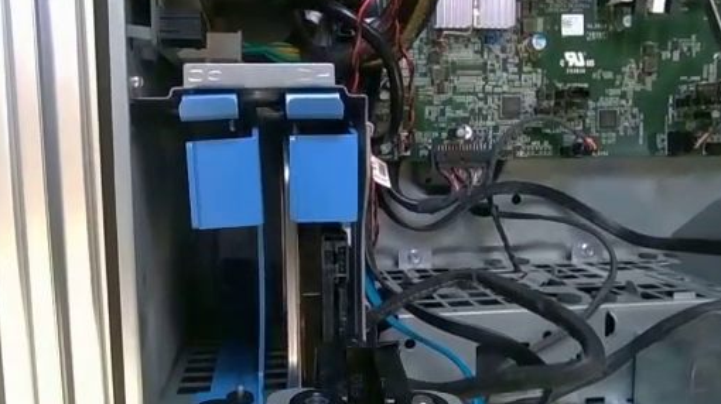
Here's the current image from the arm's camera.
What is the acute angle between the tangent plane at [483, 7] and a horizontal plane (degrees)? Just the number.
9

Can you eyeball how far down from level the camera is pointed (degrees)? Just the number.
74

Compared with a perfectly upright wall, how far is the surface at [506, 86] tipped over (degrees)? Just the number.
85

